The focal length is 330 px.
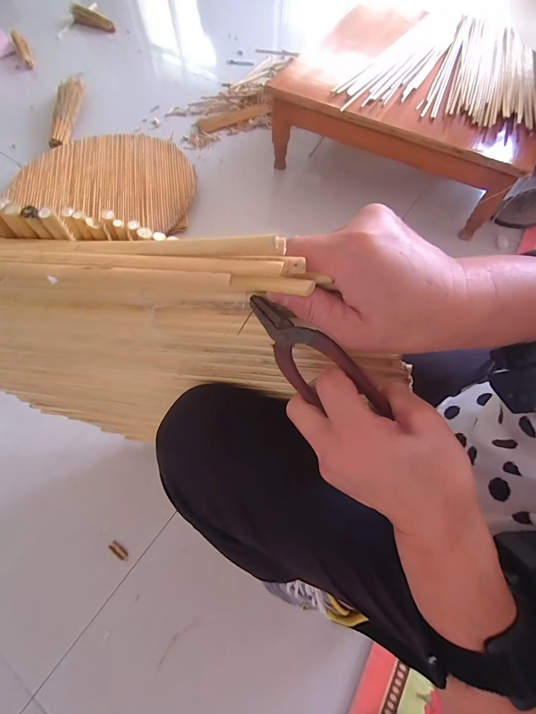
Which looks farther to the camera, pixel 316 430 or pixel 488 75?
pixel 488 75

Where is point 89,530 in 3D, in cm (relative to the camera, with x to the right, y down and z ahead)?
(-33.0, 32.3, 60.5)

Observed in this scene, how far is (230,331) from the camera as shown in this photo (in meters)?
0.244

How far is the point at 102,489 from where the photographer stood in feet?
2.097

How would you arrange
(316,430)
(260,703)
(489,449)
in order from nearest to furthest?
(316,430)
(489,449)
(260,703)

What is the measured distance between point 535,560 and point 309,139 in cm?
117.3

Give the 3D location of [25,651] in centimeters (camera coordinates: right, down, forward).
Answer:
(-39.6, 48.2, 53.3)

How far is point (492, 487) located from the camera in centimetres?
25.8

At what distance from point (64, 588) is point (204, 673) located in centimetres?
27.9

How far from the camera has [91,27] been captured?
144.1 cm

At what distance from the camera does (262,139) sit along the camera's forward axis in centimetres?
113.4

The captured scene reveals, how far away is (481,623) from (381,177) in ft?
3.805

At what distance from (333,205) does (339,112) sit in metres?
0.318

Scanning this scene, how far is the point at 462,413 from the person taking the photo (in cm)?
32.3

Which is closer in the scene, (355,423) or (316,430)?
(355,423)

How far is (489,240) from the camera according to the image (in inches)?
35.50

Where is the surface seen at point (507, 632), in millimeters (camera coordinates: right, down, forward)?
(129, 148, 175)

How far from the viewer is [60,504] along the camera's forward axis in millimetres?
639

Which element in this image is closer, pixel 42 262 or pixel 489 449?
pixel 42 262

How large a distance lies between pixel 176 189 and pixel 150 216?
0.127 metres

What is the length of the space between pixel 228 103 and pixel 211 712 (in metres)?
1.628

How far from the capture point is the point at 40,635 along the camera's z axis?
545 millimetres

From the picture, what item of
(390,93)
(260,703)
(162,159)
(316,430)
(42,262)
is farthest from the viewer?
(162,159)
